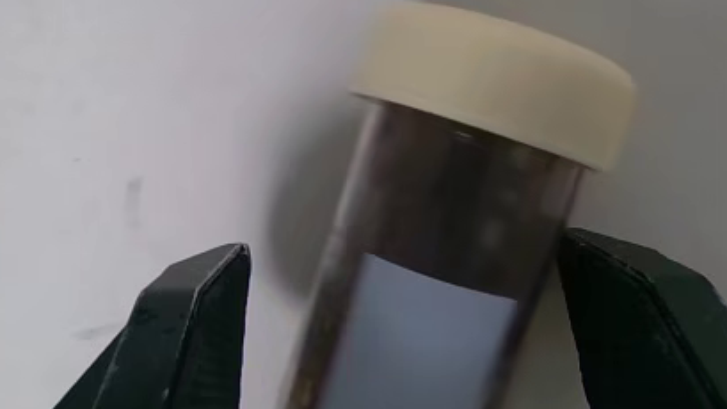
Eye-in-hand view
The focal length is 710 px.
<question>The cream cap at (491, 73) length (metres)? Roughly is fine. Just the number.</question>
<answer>0.03</answer>
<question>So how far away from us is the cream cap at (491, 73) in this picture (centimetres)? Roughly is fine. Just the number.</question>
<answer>8</answer>
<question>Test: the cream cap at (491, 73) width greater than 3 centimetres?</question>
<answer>no</answer>
